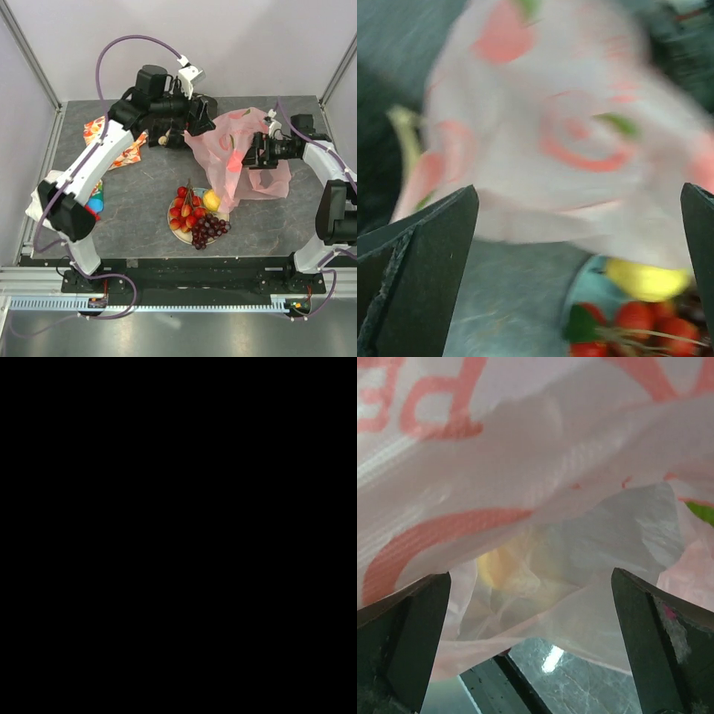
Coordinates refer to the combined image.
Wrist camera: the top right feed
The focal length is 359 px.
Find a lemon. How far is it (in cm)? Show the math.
Position in the image: (645, 279)
Endpoints: (606, 276), (684, 289)
Apparent size = √((684 - 606)² + (289 - 276)²) = 79 px
Physical size ≈ 8.7 cm
Depth = focal length × physical size / apparent size = 359 × 8.7 / 79 = 39.5 cm
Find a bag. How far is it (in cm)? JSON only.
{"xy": [559, 110], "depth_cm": 30.0}
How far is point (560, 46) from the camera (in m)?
0.293
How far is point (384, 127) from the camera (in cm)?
37.8
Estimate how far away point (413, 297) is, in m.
0.093
